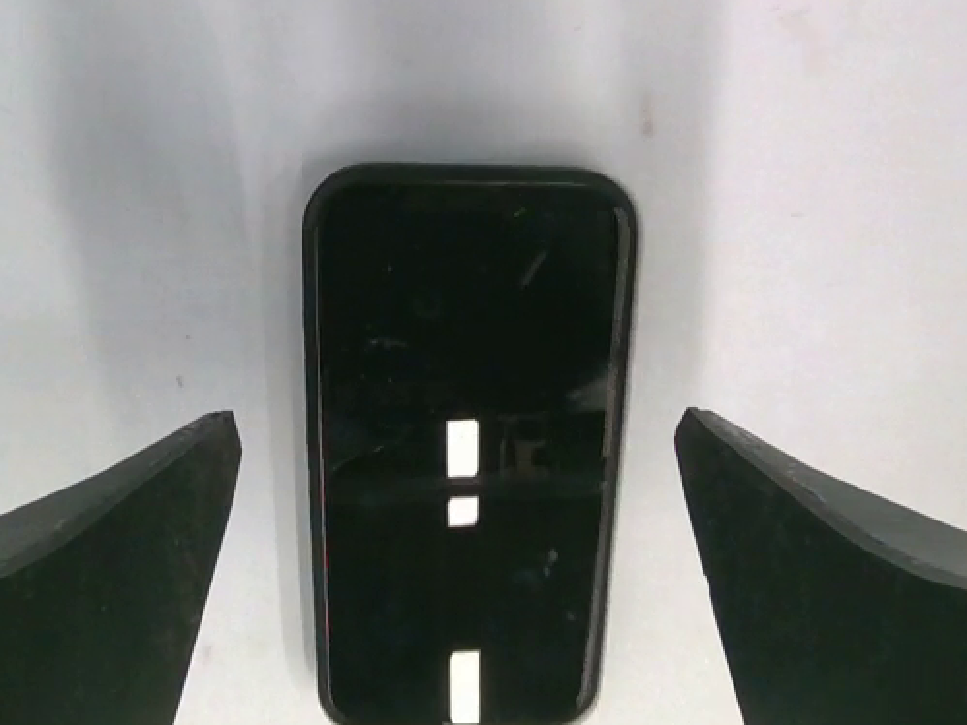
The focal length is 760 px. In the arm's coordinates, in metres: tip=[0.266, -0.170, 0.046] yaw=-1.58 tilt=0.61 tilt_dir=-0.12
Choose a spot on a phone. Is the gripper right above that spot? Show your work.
Phone: at (467, 439)
Going straight down, the gripper lands at: (445, 367)
Offset right in the image: about 0.004 m
Offset up in the image: about -0.018 m
Image right, in the arm's axes = (cos(yaw), sin(yaw)) = (cos(-1.58), sin(-1.58)) = (-0.009, -1.000)
Image up, in the arm's axes = (-sin(yaw), cos(yaw)) = (1.000, -0.009)
Move = offset right * image right + offset up * image up = 0.004 * (-0.009, -1.000) + (-0.018) * (1.000, -0.009) = (-0.018, -0.004) m
Target = tip + move = (0.266, -0.170) + (-0.018, -0.004) = (0.248, -0.174) m
Distance to move = sqrt((-0.018)^2 + (-0.004)^2) = 0.018 m
Lined up (within 0.02 m)? 0.018 < 0.02, so yes
